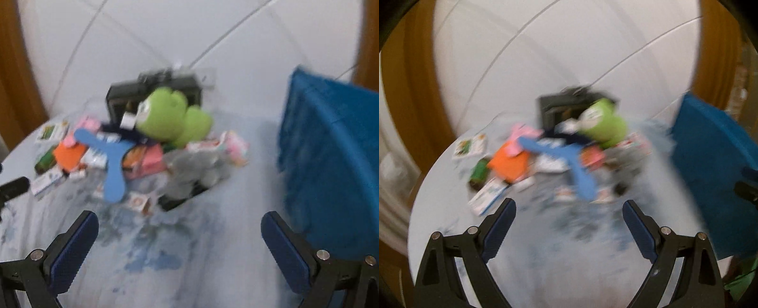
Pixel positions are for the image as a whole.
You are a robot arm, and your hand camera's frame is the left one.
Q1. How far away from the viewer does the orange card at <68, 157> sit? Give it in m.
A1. 0.503 meters

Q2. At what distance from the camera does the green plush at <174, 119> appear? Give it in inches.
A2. 19.0 inches

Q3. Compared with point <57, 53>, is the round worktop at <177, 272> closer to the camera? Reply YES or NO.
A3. YES

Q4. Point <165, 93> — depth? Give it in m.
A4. 0.469 meters

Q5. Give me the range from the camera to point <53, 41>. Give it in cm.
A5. 60.9 centimeters

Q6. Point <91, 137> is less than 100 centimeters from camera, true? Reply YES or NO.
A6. YES

